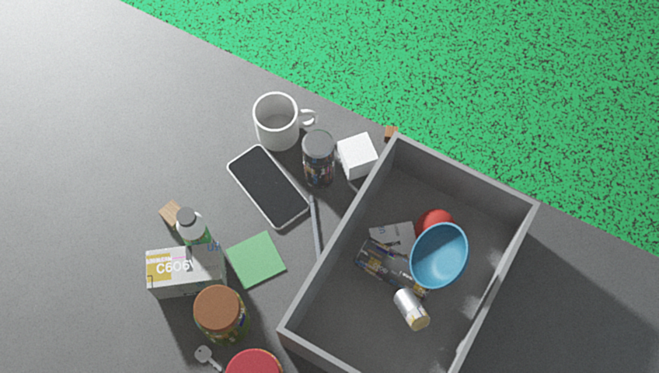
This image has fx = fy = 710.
### How far from the camera would you say the jar @ (221,315) is? Roughly is fine. Tell me briefly.
I'd say 105 centimetres.

### How far does the can @ (388,266) lie from the point of view of this shot? Roughly is fine. Tell me briefly.
Around 112 centimetres.

### What depth would a depth sensor at the camera report for the bowl @ (440,256)? Roughly is fine. Tell me briefly.
Depth: 112 centimetres.

### Which lies at a shorter distance from the camera: the tile @ (256,259) or the point at (311,347)? Tell me briefly.
That would be the point at (311,347).

### i need the depth for the point at (221,287)
Roughly is fine. Tell me briefly.
The point at (221,287) sits about 107 centimetres away.

### How far off is the point at (530,185) from whoever took this picture? Roughly is fine. Tell me briefly.
221 centimetres from the camera.

### Let me know whether the point at (392,328) is farther from the camera than 240 centimetres.
Nope.

